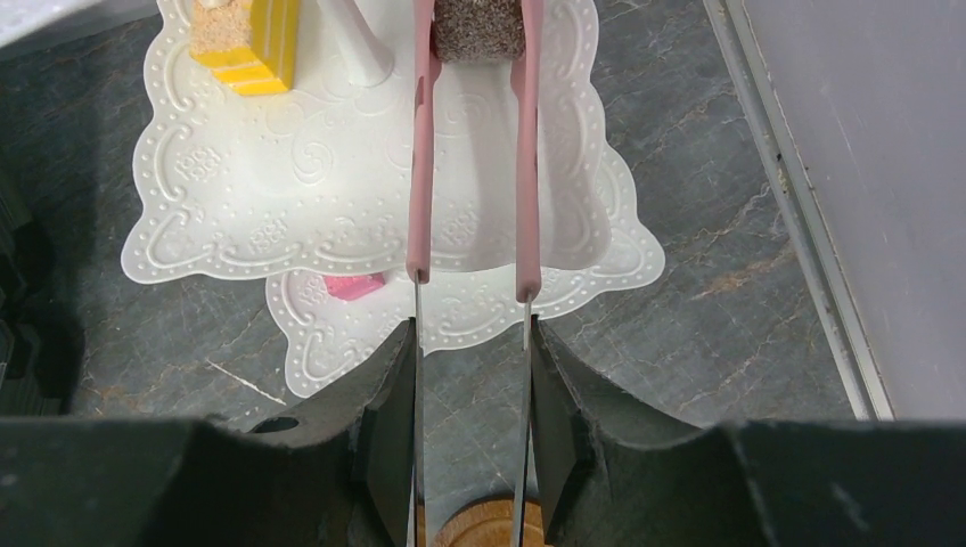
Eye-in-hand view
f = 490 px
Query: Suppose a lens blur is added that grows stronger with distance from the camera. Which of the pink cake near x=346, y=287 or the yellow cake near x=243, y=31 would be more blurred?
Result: the pink cake
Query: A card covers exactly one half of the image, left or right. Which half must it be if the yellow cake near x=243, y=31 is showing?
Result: right
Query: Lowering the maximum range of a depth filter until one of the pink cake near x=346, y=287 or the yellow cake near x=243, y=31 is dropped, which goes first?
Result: the pink cake
